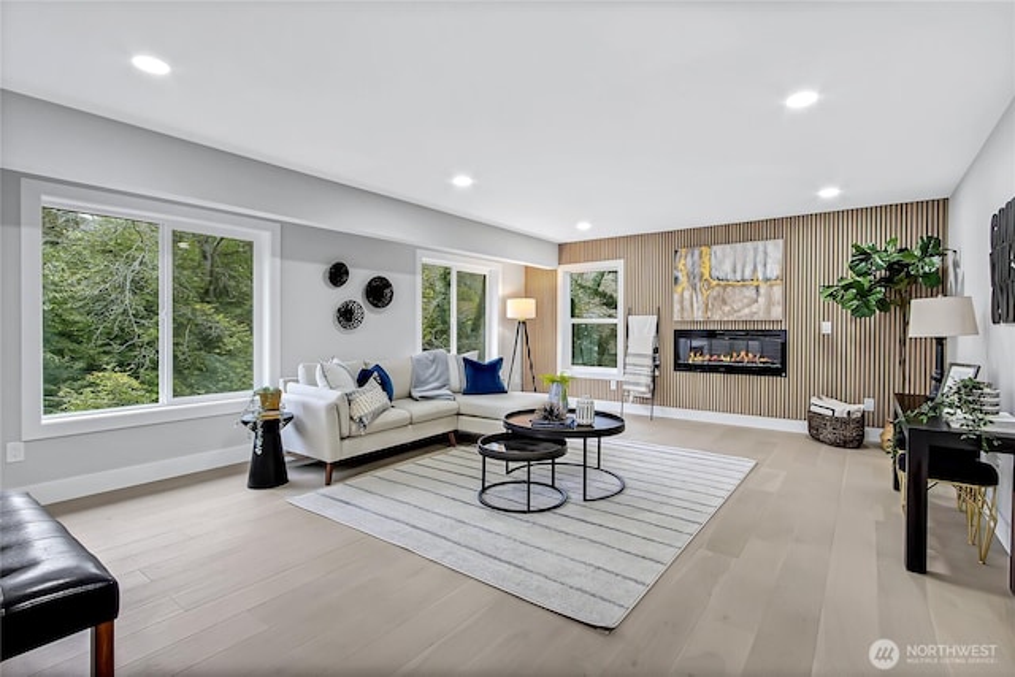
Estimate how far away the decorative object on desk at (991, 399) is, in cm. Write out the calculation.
Endpoints: (991, 383), (990, 415)
Real size ≈ 16.2 cm
Size in the image = sqrt((991 - 990)^2 + (415 - 383)^2) = 32 px
Focal length ≈ 510 px
Distance = focal length * real size / size in the image = 510 * 16.2 / 32 = 258.2 cm
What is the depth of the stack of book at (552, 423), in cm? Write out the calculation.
Endpoints: (530, 421), (576, 422)
Real size ≈ 33.3 cm
Size in the image = sqrt((576 - 530)^2 + (422 - 421)^2) = 46 px
Distance = focal length * real size / size in the image = 510 * 33.3 / 46 = 369.2 cm
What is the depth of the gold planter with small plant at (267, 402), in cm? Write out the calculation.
Endpoints: (268, 386), (268, 417)
Real size ≈ 23.7 cm
Size in the image = 417 - 386 = 31 px
Distance = focal length * real size / size in the image = 510 * 23.7 / 31 = 389.9 cm
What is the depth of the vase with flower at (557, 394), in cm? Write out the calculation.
Endpoints: (563, 373), (563, 411)
Real size ≈ 29.9 cm
Size in the image = 411 - 373 = 38 px
Distance = focal length * real size / size in the image = 510 * 29.9 / 38 = 401.3 cm
